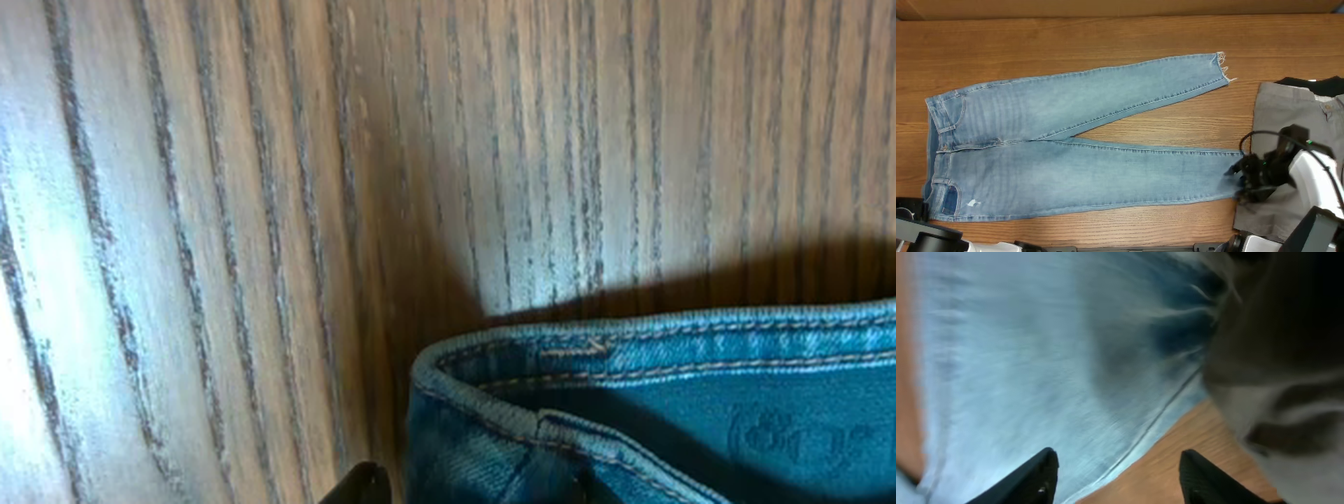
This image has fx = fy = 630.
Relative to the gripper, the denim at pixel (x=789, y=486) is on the right.
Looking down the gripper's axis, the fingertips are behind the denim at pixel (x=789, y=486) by 0.012 m.
